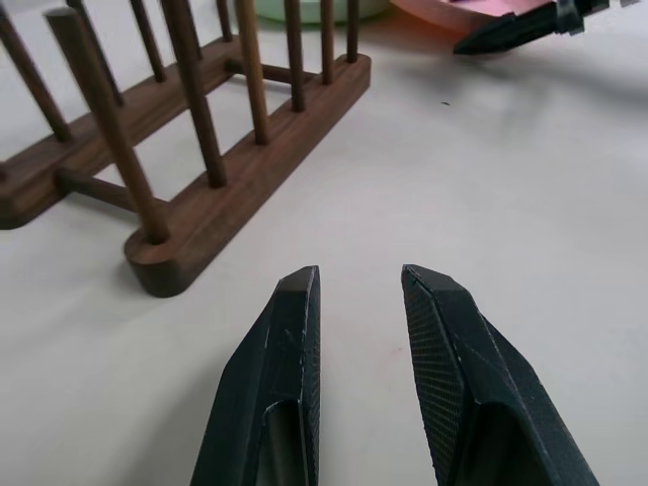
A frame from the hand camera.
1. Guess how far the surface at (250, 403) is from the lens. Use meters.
0.062 m
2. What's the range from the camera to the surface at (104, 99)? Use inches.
4.3 in
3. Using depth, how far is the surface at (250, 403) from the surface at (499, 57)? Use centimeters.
34.4 cm
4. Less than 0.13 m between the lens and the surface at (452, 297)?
Yes
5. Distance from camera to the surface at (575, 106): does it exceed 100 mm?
Yes
